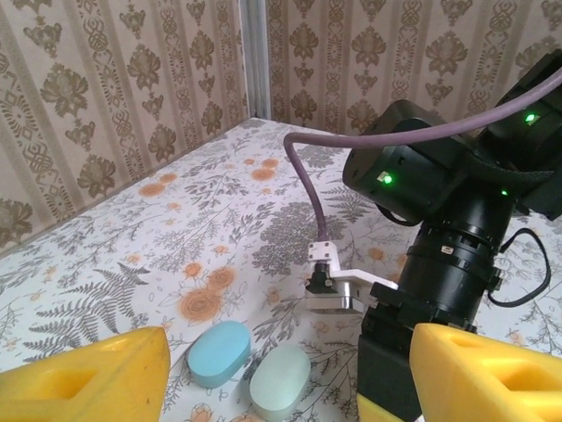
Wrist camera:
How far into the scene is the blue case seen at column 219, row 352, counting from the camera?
It's roughly 30.8 cm from the lens.
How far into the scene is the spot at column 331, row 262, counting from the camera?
It's roughly 29.2 cm from the lens.
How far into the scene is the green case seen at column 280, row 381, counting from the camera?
It's roughly 28.7 cm from the lens.
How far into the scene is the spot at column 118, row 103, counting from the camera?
It's roughly 57.9 cm from the lens.
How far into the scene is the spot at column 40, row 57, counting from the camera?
It's roughly 46.7 cm from the lens.
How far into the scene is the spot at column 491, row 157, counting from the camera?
It's roughly 24.0 cm from the lens.
